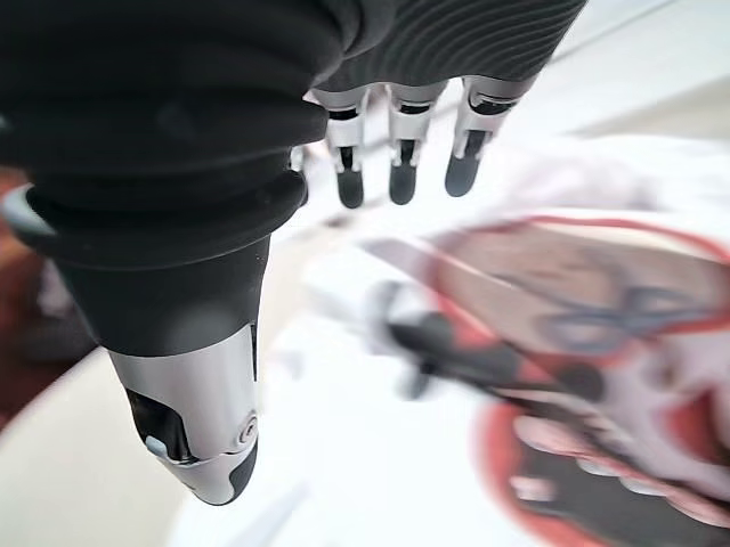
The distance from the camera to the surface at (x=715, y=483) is 4.7 in.
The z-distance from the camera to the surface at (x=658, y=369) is 5.9 in.
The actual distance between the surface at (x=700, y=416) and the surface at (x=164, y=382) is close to 7.1 in.
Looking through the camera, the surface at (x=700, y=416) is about 5.2 in away.
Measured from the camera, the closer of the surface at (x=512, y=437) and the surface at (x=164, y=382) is the surface at (x=164, y=382).
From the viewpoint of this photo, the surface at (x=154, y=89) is 1.7 in away.
